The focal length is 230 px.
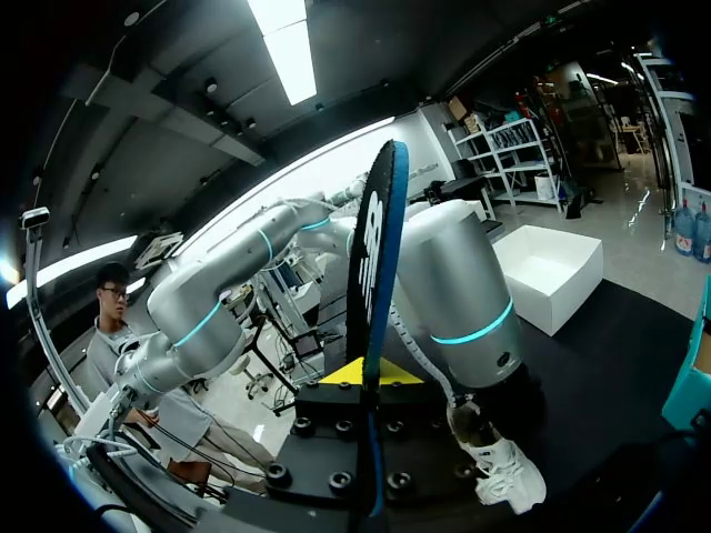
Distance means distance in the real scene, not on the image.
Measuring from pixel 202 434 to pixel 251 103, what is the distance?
3.789 m

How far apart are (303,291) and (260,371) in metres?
1.294

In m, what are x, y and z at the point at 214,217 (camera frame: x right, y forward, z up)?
(-3.361, 4.064, 1.203)

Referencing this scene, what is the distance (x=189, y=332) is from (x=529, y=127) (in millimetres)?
3777

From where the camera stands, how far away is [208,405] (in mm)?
2373

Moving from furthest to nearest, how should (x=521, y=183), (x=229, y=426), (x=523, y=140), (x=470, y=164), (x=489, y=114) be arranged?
(x=470, y=164) → (x=521, y=183) → (x=489, y=114) → (x=523, y=140) → (x=229, y=426)

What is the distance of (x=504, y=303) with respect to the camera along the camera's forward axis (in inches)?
7.65

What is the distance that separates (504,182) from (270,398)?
4.768 m

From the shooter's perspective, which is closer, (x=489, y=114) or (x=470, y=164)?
(x=489, y=114)

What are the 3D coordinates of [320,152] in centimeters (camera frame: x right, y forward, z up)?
(-103.8, 415.3, 241.7)

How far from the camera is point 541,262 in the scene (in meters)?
0.730

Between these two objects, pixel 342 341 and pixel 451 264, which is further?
pixel 342 341

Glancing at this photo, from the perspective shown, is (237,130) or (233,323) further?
(237,130)

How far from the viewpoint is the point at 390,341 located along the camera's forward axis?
2.745ft

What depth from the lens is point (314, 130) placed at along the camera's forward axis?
13.171 ft

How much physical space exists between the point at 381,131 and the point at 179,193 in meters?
4.444

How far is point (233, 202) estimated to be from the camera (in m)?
4.044

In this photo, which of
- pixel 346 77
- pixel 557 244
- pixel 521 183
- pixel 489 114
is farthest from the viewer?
pixel 521 183

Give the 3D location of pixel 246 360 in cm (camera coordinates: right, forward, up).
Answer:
(-141.8, 221.7, -97.7)

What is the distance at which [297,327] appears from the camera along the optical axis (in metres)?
2.108

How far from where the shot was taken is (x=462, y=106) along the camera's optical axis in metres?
3.409

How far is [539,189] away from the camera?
268.8 centimetres

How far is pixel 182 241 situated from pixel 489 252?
19.159ft
